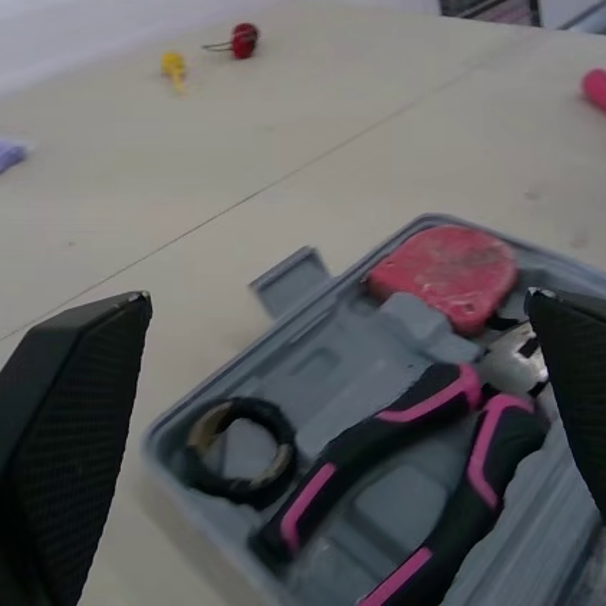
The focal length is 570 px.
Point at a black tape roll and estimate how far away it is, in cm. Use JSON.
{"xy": [259, 491], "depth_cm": 19.2}
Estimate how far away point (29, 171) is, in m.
0.457
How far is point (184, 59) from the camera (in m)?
0.657
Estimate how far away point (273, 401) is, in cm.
22.8
